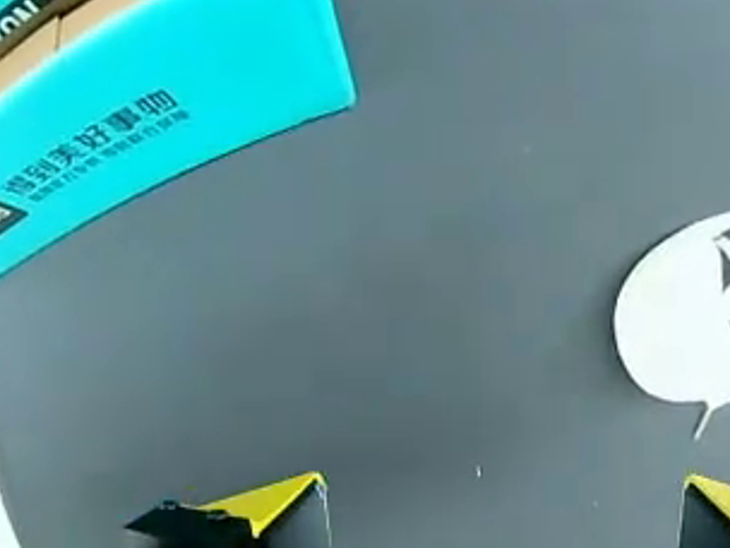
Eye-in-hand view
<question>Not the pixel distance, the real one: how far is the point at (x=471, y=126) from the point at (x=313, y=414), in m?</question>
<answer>0.189 metres.</answer>
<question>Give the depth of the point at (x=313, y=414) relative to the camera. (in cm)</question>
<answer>27.7 centimetres.</answer>
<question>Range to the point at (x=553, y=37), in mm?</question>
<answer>288 millimetres.</answer>
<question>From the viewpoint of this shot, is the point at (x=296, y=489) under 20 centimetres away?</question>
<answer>Yes.</answer>
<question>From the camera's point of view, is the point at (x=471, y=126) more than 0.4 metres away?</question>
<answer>No.</answer>
